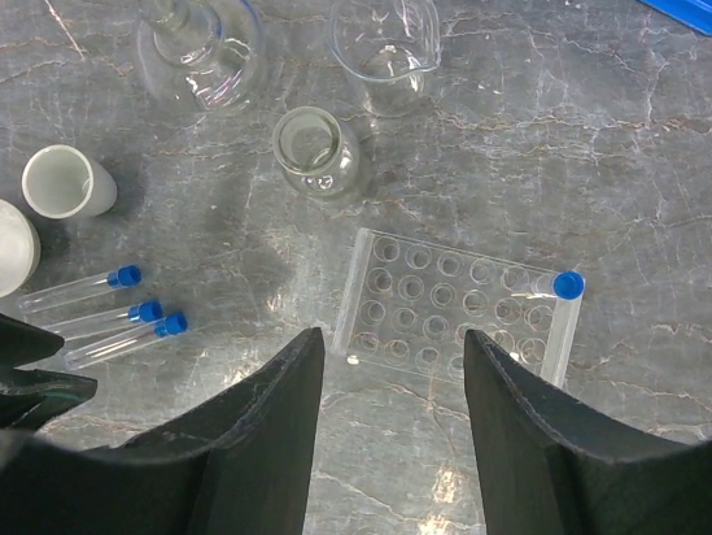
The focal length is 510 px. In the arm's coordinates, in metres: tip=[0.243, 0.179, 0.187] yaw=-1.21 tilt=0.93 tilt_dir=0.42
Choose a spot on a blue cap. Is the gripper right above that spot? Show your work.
Blue cap: at (126, 275)
Where the gripper would land: (417, 320)
Offset right in the image ≈ -0.187 m
Offset up in the image ≈ 0.029 m
Image right, in the arm's axes = (cos(yaw), sin(yaw)) = (cos(-1.21), sin(-1.21)) = (0.353, -0.936)
Image up, in the arm's axes = (-sin(yaw), cos(yaw)) = (0.936, 0.353)
Move = offset right × image right + offset up × image up = -0.187 × (0.353, -0.936) + 0.029 × (0.936, 0.353) = (-0.039, 0.185) m
New position = tip + move = (0.243, 0.179) + (-0.039, 0.185) = (0.204, 0.364) m
Distance to move = √((-0.039)² + 0.185²) = 0.189 m
Lined up (within 0.02 m)? 0.189 ≥ 0.02, so no
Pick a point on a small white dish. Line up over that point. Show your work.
Small white dish: at (14, 248)
Where the gripper would land: (417, 320)
Offset right in the image ≈ -0.262 m
Offset up in the image ≈ 0.047 m
Image right, in the arm's axes = (cos(yaw), sin(yaw)) = (cos(-1.21), sin(-1.21)) = (0.353, -0.936)
Image up, in the arm's axes = (-sin(yaw), cos(yaw)) = (0.936, 0.353)
Move = offset right × image right + offset up × image up = -0.262 × (0.353, -0.936) + 0.047 × (0.936, 0.353) = (-0.048, 0.262) m
New position = tip + move = (0.243, 0.179) + (-0.048, 0.262) = (0.195, 0.441) m
Distance to move = √((-0.048)² + 0.262²) = 0.266 m
Lined up before the move (within 0.02 m)? 0.266 ≥ 0.02, so no
